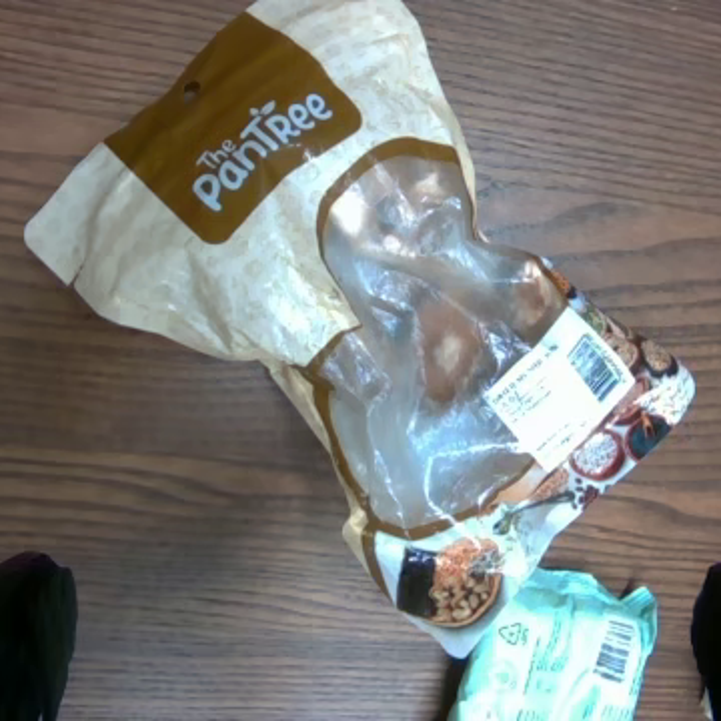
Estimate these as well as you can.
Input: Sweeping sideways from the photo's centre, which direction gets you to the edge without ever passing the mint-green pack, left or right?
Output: left
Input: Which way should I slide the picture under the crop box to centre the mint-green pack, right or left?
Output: left
